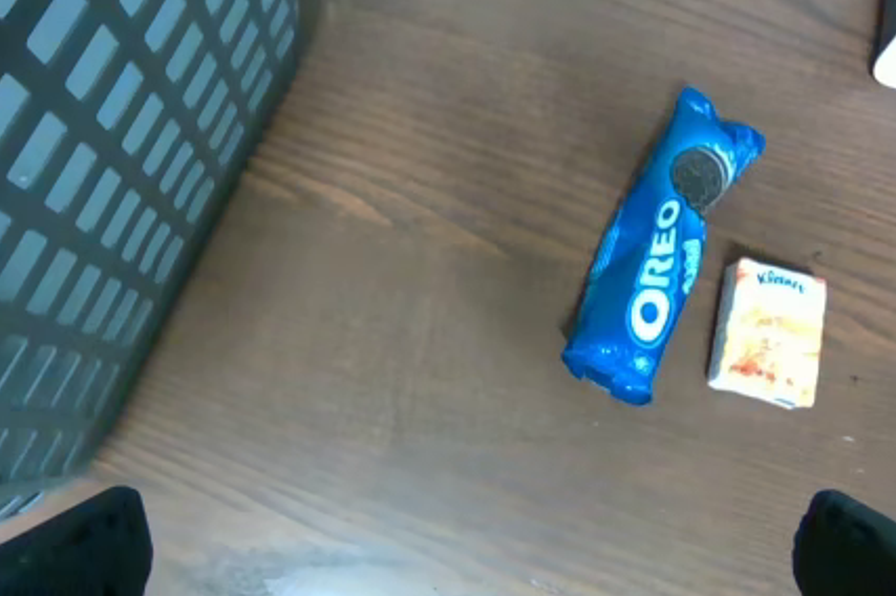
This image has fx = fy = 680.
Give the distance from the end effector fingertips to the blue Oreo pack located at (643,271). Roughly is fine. 31 cm
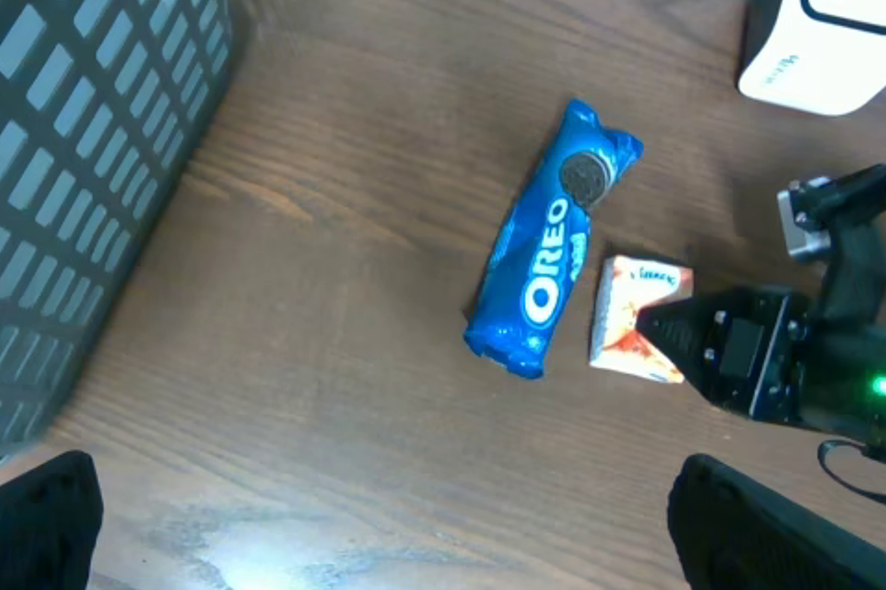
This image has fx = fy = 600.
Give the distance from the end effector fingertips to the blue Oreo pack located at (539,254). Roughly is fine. 31 cm
